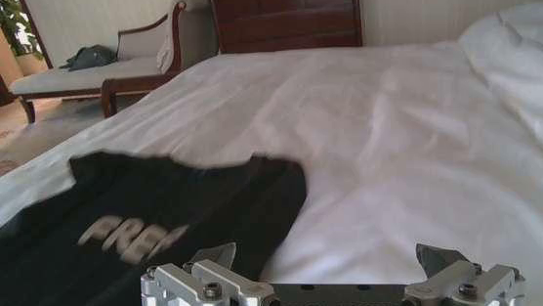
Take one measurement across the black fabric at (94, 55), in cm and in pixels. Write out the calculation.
Physical span ≈ 43.2 cm
Opposite edges: (66, 60), (115, 52)
Span in pixels = √((115 − 66)² + (60 − 52)²) = 50 px
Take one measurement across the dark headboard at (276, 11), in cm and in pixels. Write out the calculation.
Physical span ≈ 109.0 cm
Opposite edges: (214, 15), (358, 6)
Span in pixels = √((358 − 214)² + (15 − 6)²) = 144 px
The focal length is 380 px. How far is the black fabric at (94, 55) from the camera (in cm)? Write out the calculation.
Distance from the camera = focal length × physical span ÷ span in pixels = 380 × 43.2 ÷ 50 = 328.3 cm
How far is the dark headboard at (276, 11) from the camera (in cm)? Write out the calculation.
Distance from the camera = focal length × physical span ÷ span in pixels = 380 × 109.0 ÷ 144 = 287.6 cm
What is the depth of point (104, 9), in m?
3.53
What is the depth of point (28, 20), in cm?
372.2
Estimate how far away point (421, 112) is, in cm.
71.4
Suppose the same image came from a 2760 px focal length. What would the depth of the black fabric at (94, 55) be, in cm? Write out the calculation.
Distance from the camera = focal length × physical span ÷ span in pixels = 2760 × 43.2 ÷ 50 = 2384.6 cm
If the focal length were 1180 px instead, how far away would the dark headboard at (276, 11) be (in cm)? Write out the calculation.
Distance from the camera = focal length × physical span ÷ span in pixels = 1180 × 109.0 ÷ 144 = 893.2 cm
